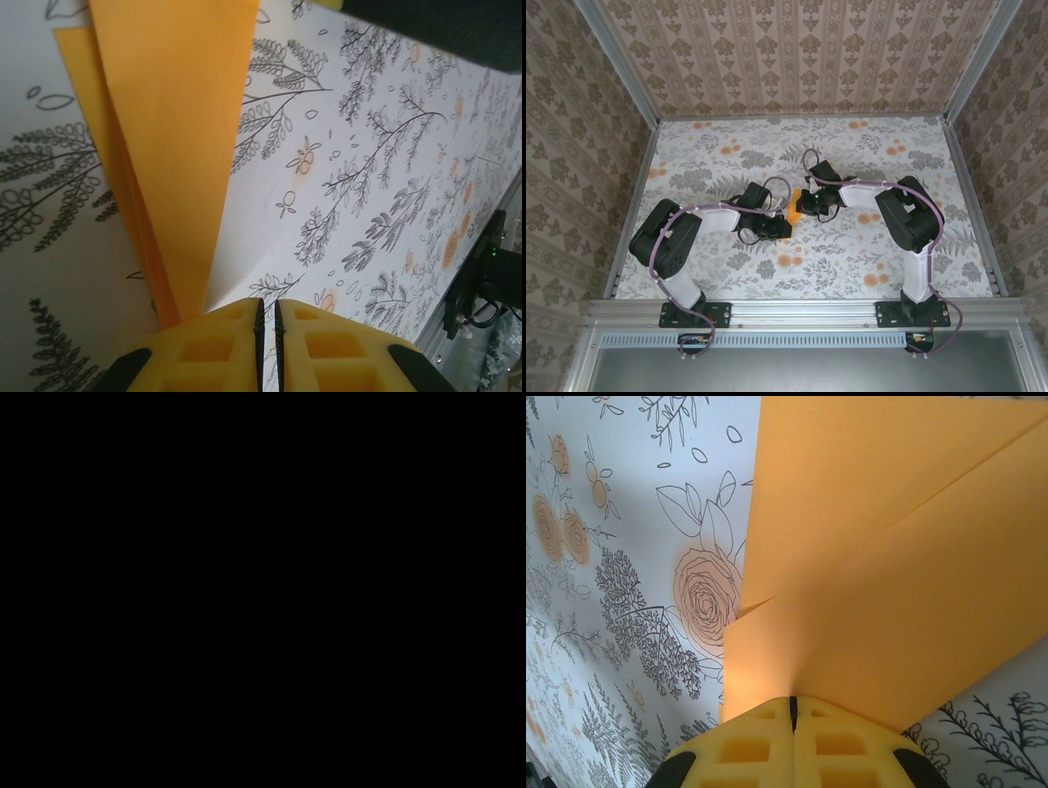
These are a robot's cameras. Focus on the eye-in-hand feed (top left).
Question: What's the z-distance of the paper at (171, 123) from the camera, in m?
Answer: 0.07 m

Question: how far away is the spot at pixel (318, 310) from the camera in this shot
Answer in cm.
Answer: 8 cm

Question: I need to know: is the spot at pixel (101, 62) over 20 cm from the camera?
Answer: No

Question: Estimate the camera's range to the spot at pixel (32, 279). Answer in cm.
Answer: 6 cm

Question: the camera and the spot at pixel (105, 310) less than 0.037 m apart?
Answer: No

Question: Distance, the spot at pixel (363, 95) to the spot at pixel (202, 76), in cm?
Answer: 8 cm

